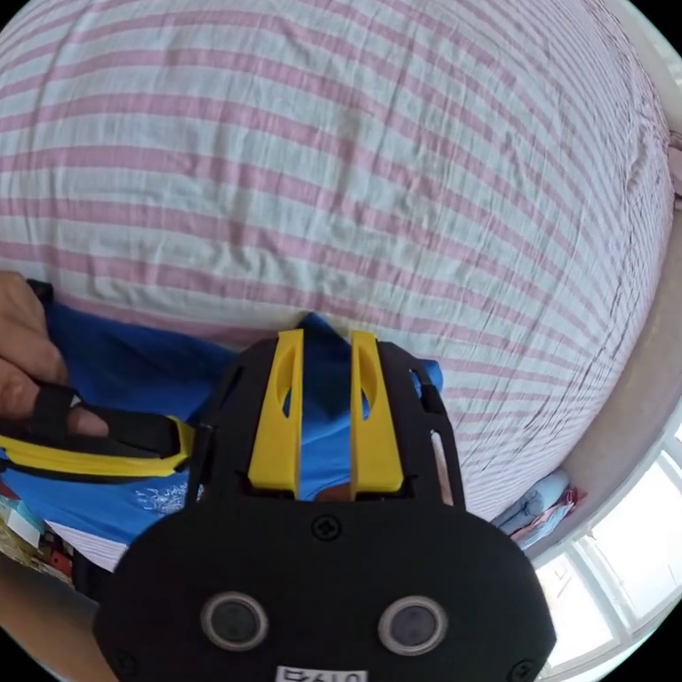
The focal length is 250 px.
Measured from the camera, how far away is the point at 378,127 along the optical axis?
0.177 m

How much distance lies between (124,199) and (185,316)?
0.124 m

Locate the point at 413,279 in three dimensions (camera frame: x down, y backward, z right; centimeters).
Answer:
(-6.7, -26.3, 7.9)

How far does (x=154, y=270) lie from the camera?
0.179 meters

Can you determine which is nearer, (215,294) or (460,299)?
(215,294)

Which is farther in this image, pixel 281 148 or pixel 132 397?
pixel 132 397

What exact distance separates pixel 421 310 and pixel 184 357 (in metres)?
0.263

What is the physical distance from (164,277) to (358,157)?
204mm

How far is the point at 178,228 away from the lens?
0.171 m

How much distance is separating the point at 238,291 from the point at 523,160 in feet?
1.265

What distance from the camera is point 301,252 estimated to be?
0.706ft

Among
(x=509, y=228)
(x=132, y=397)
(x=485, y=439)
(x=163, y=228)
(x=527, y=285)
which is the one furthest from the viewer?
(x=485, y=439)

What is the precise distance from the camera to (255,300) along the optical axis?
0.222 m

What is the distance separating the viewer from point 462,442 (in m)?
0.465

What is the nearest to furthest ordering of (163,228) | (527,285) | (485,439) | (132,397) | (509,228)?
(163,228)
(132,397)
(509,228)
(527,285)
(485,439)

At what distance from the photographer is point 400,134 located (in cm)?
18.5

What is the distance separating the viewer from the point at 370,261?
0.239 meters

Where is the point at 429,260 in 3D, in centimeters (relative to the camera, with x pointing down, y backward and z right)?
(-8.7, -25.8, 9.8)

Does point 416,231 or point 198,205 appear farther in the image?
point 416,231

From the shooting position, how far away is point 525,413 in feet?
1.719

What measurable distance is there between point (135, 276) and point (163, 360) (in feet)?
0.280

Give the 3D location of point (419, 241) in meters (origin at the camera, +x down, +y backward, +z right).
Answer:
(-0.104, -0.243, 0.083)
